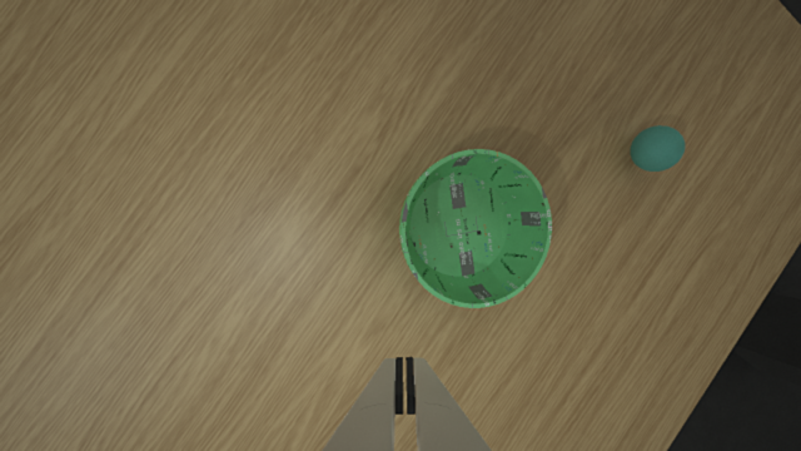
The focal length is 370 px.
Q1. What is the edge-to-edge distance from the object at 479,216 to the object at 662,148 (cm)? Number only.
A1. 9.8

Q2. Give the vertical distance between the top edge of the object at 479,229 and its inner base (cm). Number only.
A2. 3.8

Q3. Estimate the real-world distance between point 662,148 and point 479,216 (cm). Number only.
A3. 14.4

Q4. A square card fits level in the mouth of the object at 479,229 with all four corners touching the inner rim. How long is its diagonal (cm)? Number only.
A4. 10.1

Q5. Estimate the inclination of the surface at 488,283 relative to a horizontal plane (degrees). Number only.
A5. 71

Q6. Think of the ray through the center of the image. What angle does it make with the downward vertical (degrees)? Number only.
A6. 11

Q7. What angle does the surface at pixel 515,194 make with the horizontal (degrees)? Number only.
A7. 68

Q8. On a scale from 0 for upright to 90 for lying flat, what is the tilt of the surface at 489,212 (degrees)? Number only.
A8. 90

